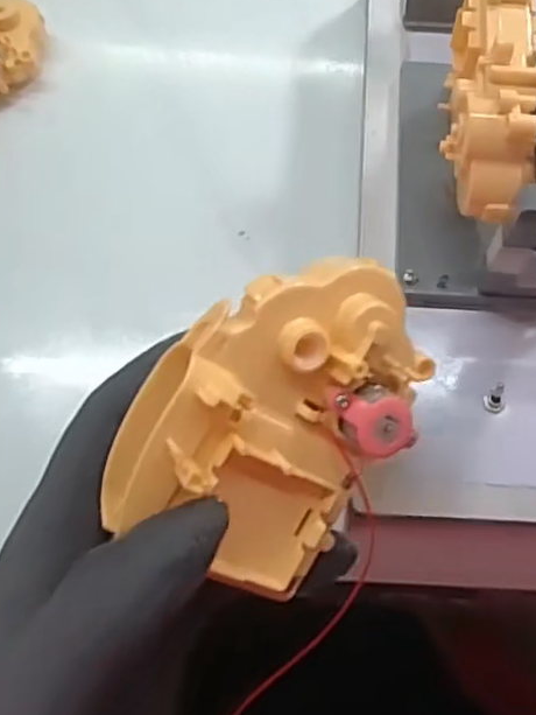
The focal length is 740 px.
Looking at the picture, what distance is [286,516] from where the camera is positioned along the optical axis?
222mm

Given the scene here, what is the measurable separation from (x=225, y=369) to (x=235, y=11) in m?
0.320

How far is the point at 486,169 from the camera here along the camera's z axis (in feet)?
0.811

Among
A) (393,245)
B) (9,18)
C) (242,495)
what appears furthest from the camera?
(9,18)

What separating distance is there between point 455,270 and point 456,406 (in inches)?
2.16

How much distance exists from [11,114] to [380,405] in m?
0.308

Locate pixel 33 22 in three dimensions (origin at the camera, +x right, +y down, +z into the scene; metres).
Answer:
(-0.133, -0.189, 0.409)

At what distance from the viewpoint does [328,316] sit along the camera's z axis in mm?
210

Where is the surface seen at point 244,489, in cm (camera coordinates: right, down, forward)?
(-0.6, 3.5, 21.3)

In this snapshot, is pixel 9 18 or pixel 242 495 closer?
pixel 242 495

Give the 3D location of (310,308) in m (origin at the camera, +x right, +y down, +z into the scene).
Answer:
(0.012, -0.014, 0.208)

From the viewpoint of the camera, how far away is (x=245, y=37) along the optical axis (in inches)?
16.91

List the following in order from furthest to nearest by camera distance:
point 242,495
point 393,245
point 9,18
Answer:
point 9,18 > point 393,245 > point 242,495

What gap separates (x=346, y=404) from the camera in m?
0.212

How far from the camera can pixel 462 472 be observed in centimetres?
28.6

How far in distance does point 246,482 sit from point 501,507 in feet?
0.390

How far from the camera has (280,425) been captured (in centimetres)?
21.4

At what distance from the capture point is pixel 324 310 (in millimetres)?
209

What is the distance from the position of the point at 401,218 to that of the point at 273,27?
0.645ft

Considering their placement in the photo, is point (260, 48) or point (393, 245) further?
point (260, 48)

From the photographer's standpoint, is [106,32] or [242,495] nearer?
[242,495]

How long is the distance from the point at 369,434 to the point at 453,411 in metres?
0.091

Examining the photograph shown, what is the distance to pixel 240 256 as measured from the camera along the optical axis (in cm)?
39.2
